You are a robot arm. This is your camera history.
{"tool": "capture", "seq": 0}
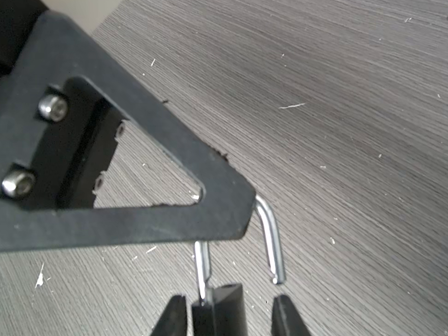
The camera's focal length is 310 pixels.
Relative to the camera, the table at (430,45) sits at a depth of 9.7 in.
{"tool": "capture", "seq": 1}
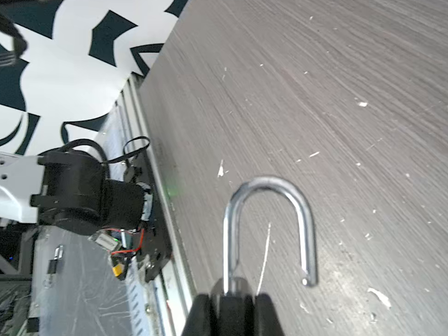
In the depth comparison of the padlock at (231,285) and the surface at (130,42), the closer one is the padlock at (231,285).
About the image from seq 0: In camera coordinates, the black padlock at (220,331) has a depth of 3.4 in.
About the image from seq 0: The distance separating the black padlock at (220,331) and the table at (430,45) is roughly 10.7 in.
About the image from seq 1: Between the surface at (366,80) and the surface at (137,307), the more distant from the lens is the surface at (137,307).
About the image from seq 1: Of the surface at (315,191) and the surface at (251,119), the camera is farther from the surface at (251,119).
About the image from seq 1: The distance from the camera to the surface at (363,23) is 10.3 in.
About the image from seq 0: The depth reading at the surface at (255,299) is 9.4 in.
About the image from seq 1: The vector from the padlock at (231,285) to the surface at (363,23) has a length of 10.1 in.
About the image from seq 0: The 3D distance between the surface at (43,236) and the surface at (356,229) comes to 8.0 in.
